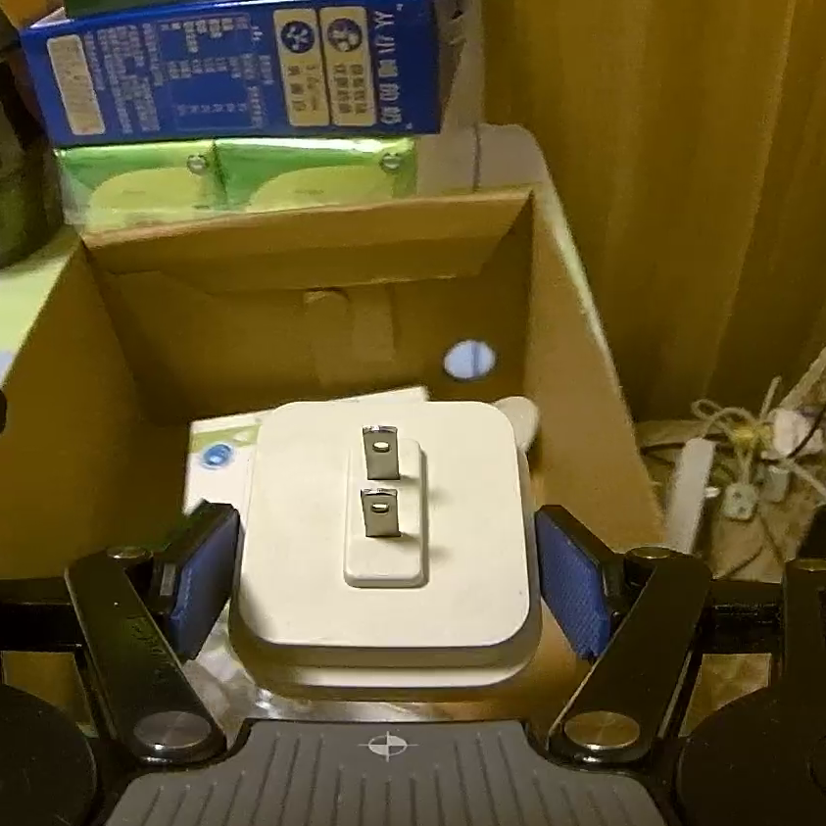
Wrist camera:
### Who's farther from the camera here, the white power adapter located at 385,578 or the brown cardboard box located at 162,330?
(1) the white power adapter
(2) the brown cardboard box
(2)

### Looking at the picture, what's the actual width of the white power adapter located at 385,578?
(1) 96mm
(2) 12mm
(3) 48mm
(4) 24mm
(3)

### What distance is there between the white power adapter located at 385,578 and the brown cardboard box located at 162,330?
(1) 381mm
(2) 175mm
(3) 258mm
(3)

